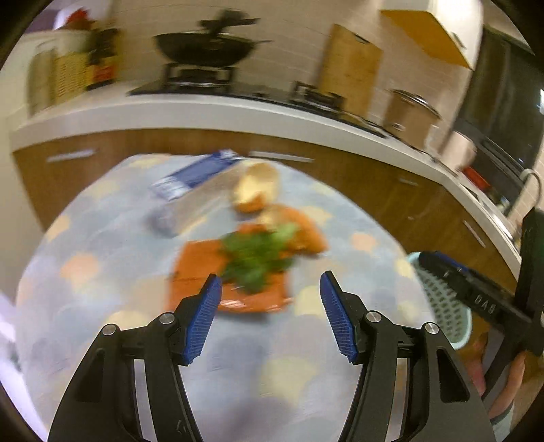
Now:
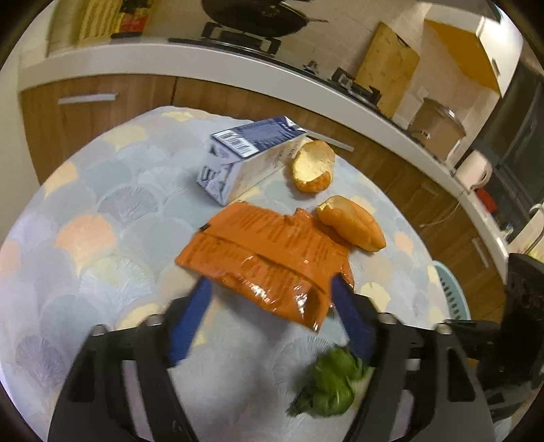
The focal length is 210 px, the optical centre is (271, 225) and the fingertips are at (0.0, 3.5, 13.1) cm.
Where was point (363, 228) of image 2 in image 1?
[298, 237]
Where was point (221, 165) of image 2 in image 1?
[165, 205]
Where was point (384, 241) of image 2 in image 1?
[324, 246]
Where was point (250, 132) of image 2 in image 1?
[188, 173]
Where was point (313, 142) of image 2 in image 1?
[254, 166]
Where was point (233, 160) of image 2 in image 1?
[170, 202]
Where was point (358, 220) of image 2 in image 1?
[293, 230]
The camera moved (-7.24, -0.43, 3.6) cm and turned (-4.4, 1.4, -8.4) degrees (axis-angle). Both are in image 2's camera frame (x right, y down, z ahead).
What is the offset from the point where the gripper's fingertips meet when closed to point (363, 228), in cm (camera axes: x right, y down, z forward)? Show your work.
In image 1: (298, 237)
Lens distortion: too large to triangulate
Depth by eye ≈ 20.9 cm
Right of the camera ≈ 9.8 cm
Down from the camera ≈ 0.3 cm
From the fingertips = (right, down, depth) − fingertips = (9.8, 0.3, 20.9) − (0.0, 3.5, 13.1) = (9.8, -3.2, 7.8) cm
Would the fingertips close on that exact spot? no
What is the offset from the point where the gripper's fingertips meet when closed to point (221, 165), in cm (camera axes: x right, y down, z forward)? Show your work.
In image 1: (165, 205)
Lens distortion: too large to triangulate
Depth by eye ≈ 15.8 cm
Right of the camera ≈ -4.0 cm
Down from the camera ≈ -4.7 cm
From the fingertips = (right, down, depth) − fingertips = (-4.0, -4.7, 15.8) − (0.0, 3.5, 13.1) = (-4.0, -8.2, 2.7) cm
Would the fingertips close on that exact spot? no
